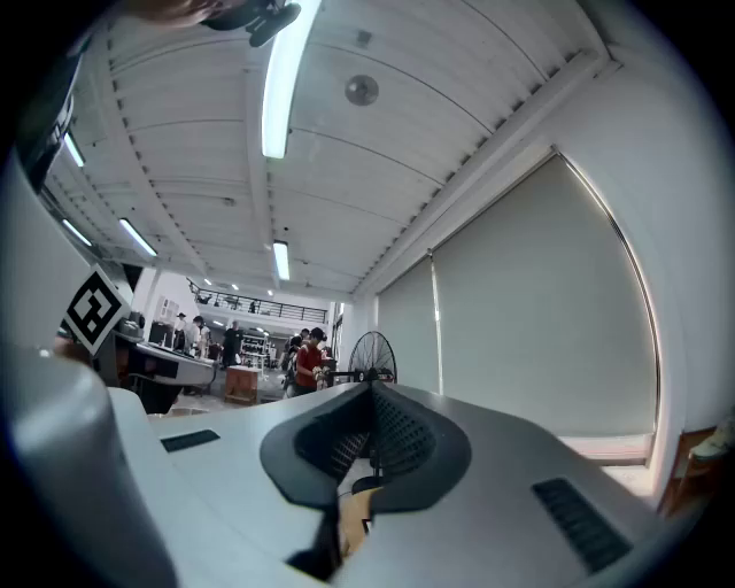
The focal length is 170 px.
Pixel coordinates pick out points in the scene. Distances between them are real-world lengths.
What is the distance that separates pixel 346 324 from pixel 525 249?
14.730 ft

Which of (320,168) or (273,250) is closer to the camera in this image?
(320,168)

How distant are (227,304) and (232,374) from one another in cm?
268.7

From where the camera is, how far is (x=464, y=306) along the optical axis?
177.8 centimetres

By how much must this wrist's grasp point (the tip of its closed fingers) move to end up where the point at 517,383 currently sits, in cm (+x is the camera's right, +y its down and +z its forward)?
(121.3, 66.5, 94.4)

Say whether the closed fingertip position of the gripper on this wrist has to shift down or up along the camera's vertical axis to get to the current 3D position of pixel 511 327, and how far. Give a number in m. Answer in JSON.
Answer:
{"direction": "down", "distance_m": 0.236}

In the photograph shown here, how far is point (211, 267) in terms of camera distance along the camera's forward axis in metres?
3.86

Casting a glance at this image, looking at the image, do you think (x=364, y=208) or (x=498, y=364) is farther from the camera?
(x=364, y=208)

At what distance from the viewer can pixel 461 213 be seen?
71.28 inches

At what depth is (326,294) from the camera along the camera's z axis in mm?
4881

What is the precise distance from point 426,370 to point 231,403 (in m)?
4.51

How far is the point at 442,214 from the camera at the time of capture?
6.700 ft

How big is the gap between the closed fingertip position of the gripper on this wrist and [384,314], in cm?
361.1

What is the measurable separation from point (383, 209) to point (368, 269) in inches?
68.04

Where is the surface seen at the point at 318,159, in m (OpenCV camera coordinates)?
(-0.559, -1.535, 1.638)

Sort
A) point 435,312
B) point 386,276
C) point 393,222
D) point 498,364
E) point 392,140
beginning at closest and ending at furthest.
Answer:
point 498,364 < point 392,140 < point 435,312 < point 393,222 < point 386,276

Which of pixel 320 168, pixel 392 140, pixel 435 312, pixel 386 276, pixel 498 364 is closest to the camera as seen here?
pixel 498 364

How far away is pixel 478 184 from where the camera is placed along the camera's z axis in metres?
1.50

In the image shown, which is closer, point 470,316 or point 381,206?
point 470,316

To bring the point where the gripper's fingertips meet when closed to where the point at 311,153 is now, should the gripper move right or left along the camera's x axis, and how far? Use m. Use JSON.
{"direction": "left", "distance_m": 0.617}

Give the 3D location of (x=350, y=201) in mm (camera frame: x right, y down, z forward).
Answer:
(-237, -1283, 2226)

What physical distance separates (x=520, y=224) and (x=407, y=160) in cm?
136.0

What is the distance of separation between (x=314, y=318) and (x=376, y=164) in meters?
4.69

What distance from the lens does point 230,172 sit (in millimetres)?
1632

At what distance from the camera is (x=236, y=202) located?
210.6cm

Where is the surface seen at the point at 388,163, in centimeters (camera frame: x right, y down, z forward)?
(23.5, -148.4, 169.2)

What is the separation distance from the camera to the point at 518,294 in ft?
4.00
